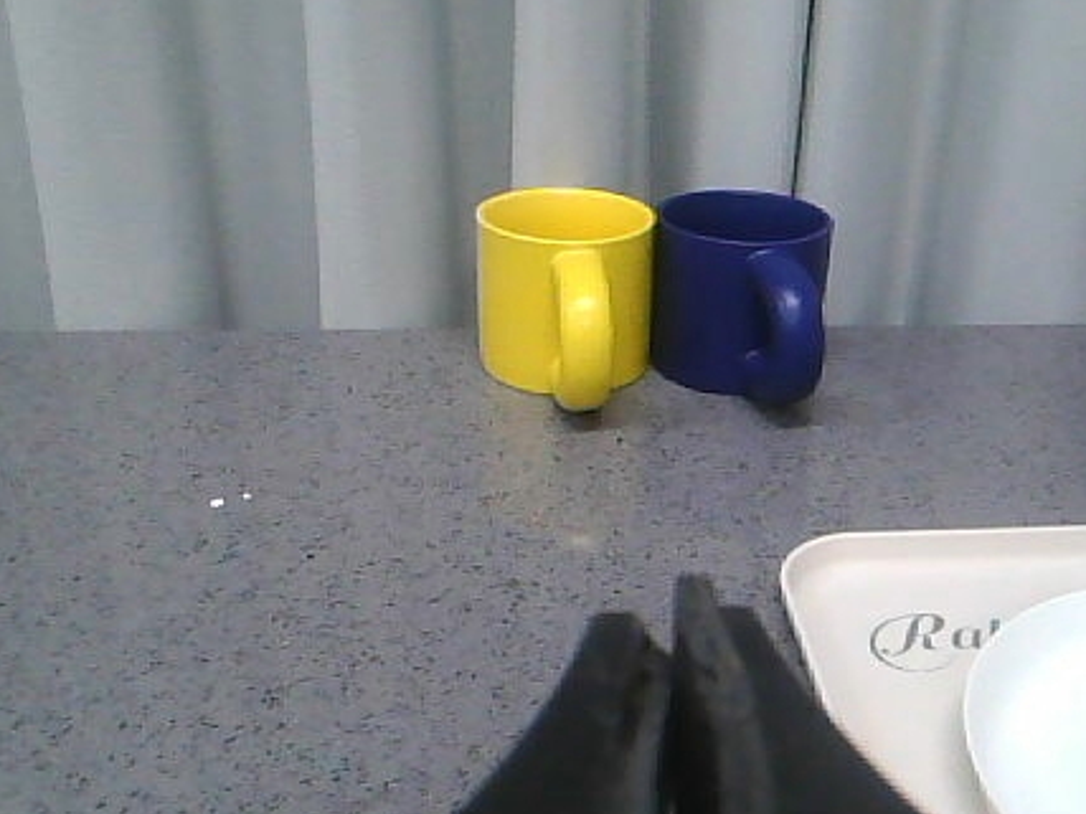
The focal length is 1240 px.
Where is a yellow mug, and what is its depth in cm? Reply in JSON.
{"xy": [567, 252], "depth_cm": 57.4}
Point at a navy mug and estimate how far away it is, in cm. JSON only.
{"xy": [742, 257], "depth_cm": 58.0}
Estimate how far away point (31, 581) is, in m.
0.46
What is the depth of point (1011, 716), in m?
0.40
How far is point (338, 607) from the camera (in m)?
0.45
